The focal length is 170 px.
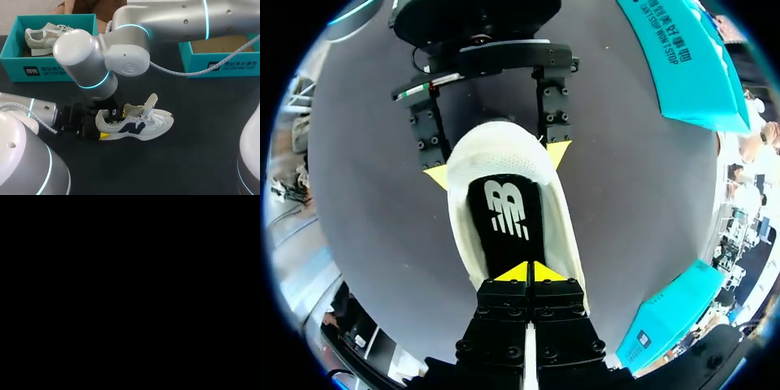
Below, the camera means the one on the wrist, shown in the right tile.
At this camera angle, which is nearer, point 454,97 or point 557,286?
point 557,286

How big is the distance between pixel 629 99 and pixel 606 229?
7.28 inches

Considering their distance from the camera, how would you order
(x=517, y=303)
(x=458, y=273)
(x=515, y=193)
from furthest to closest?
(x=458, y=273) > (x=515, y=193) > (x=517, y=303)

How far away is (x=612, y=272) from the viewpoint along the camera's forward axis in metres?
0.240

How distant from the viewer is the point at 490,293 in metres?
0.074

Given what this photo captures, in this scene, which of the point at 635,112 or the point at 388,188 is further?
the point at 635,112

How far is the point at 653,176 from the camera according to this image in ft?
0.693

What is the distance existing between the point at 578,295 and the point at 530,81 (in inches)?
7.65

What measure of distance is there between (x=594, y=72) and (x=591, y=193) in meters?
0.155

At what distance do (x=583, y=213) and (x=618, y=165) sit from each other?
0.255 ft

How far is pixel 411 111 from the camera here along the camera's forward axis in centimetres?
8.6

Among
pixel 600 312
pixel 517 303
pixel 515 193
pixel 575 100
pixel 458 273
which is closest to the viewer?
pixel 517 303

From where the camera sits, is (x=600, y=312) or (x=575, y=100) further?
(x=600, y=312)

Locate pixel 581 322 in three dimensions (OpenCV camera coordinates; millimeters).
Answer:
(22, 54, 58)

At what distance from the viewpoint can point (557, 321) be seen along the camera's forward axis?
6.1cm

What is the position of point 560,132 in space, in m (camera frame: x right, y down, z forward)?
(0.021, -0.050, 0.119)

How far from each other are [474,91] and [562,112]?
3.91 inches

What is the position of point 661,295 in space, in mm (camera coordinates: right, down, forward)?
(334, 246, 294)

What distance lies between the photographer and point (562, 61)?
0.275 ft

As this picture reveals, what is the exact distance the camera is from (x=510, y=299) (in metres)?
0.073

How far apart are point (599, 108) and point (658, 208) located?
190 mm

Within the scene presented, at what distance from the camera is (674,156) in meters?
0.213

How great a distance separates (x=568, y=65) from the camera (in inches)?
3.41
